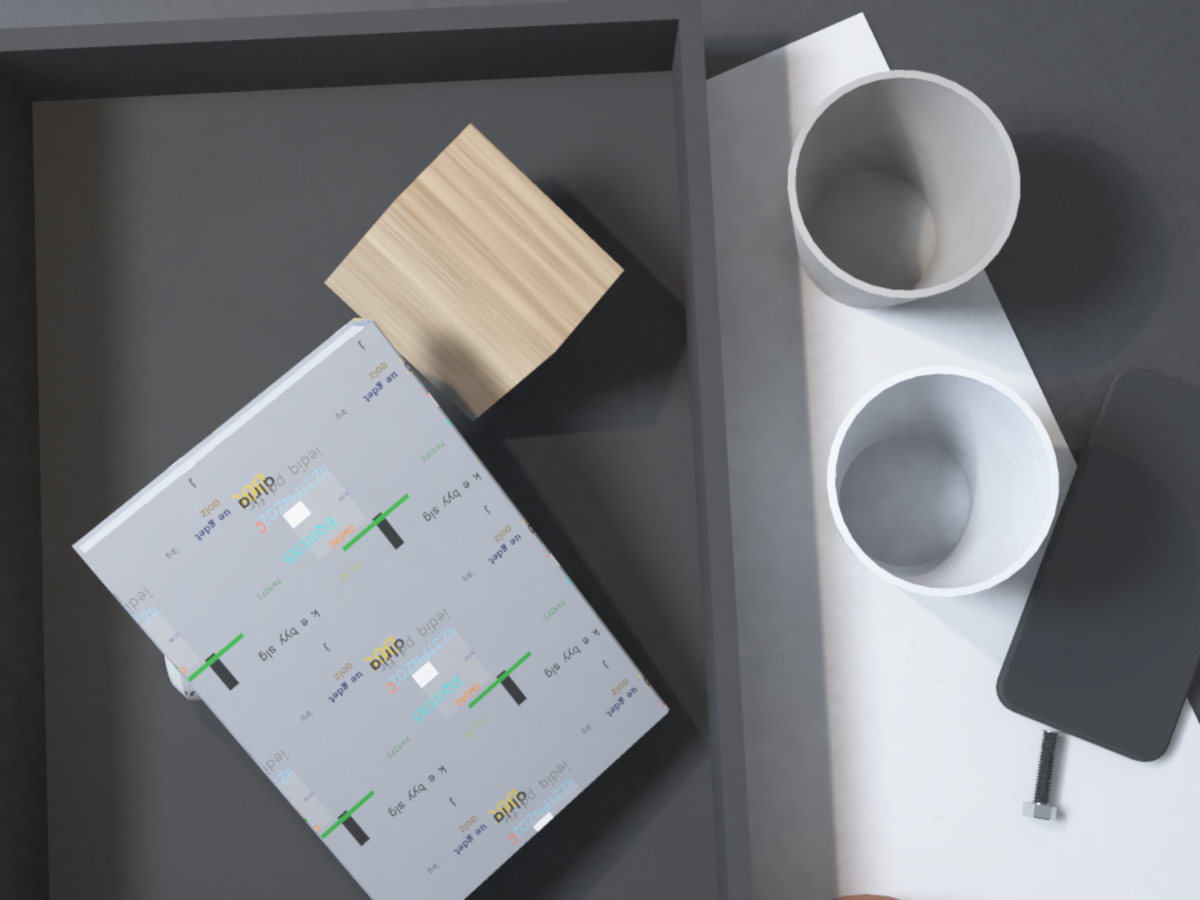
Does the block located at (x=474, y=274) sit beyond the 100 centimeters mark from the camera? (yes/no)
No
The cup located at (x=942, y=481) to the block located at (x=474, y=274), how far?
Around 23.1 centimeters
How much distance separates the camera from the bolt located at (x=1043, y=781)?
Around 85.6 centimeters
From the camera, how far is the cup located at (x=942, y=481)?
Around 87.4 centimeters
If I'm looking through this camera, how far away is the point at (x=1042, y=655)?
Around 86.2 centimeters
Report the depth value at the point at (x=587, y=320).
Around 88.1 centimeters
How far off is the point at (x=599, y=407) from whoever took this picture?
Around 87.7 centimeters
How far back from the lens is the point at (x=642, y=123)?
Around 89.1 centimeters
